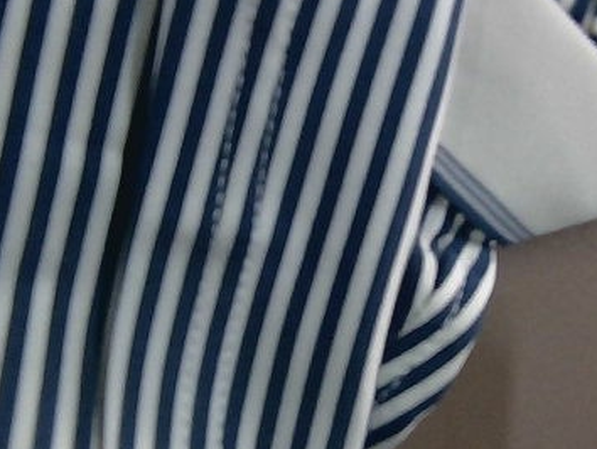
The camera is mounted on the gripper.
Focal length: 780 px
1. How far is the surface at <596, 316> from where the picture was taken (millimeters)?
It's 165 millimeters away.
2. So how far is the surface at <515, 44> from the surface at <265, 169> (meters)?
Roughly 0.05 meters in a straight line.
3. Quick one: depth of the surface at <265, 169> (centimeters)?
The surface at <265, 169> sits about 13 centimeters away.
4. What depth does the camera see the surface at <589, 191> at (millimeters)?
Roughly 147 millimeters from the viewpoint.
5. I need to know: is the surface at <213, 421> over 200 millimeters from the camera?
no
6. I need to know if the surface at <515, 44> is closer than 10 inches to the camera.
yes
